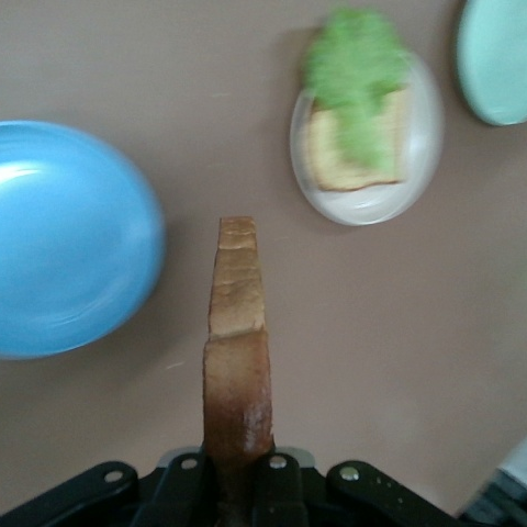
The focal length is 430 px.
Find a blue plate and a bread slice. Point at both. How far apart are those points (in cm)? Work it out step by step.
Blue plate: pixel (40, 224), depth ~ 36.5 cm
Bread slice: pixel (335, 172), depth ~ 47.0 cm
Offset across the image ~ 27.9 cm
Depth offset = 47.0 - 36.5 = 10.5 cm
Straight-line distance = sqrt(offset across the image**2 + depth offset**2) = sqrt(27.9**2 + 10.5**2) = 29.8 cm
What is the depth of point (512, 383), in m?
0.81
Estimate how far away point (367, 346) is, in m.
0.60
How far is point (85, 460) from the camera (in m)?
0.45
